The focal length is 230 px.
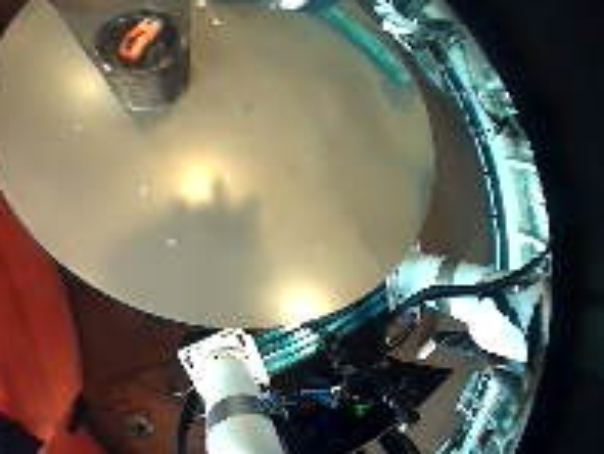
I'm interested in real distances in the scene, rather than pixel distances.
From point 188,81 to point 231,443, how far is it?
1.551 feet

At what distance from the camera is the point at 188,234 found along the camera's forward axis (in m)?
0.286

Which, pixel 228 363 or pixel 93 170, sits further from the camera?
pixel 228 363

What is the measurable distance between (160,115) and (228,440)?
0.428 m

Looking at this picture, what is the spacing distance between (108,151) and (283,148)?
247 mm

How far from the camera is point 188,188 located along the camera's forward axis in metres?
0.288

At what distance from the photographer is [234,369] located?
1.106ft

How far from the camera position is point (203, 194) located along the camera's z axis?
11.72 inches

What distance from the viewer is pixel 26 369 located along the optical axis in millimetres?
243

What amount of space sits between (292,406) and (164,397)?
0.872 m

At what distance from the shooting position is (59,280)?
591 millimetres

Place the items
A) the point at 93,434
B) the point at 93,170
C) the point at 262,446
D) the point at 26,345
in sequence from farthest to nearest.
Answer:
the point at 93,434 → the point at 26,345 → the point at 93,170 → the point at 262,446

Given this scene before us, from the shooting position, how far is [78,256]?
20.8 centimetres

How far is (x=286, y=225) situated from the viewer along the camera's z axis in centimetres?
35.2

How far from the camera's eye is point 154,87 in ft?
0.739

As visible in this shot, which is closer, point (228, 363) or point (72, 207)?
point (72, 207)

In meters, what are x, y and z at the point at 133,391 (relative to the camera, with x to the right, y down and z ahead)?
(-0.731, 0.849, 0.758)

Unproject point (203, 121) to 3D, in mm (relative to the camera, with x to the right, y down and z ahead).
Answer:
(-115, -152, 303)

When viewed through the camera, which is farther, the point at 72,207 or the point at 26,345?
the point at 26,345

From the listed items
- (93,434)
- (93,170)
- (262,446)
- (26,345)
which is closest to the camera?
(262,446)

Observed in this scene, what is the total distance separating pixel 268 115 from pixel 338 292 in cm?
28.1

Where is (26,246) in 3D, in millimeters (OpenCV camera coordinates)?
(-972, 14, 422)

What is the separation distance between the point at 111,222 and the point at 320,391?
1.627 ft
